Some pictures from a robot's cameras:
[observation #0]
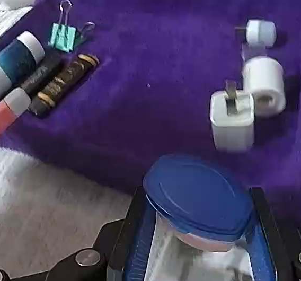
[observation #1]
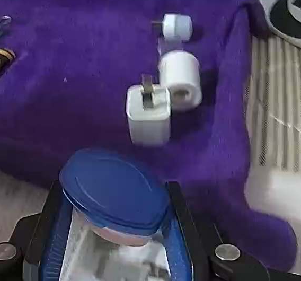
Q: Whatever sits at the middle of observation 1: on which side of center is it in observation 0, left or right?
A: Right.
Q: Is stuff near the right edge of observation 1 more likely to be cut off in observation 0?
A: Yes.
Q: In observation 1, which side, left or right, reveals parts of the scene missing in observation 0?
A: Right.
